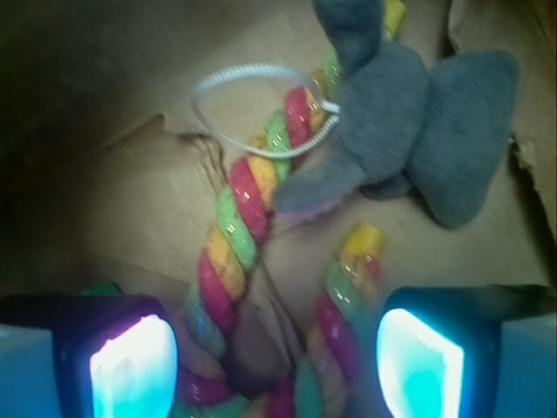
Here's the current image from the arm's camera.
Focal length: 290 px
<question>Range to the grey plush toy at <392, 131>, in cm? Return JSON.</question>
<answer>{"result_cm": 8.4}</answer>
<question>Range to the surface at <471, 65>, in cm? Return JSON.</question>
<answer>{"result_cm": 8.1}</answer>
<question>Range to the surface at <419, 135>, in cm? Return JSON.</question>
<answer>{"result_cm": 8.7}</answer>
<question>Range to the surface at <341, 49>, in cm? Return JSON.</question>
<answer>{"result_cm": 7.7}</answer>
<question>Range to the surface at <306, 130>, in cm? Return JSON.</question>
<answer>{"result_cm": 10.2}</answer>
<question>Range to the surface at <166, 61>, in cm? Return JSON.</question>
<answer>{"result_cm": 11.4}</answer>
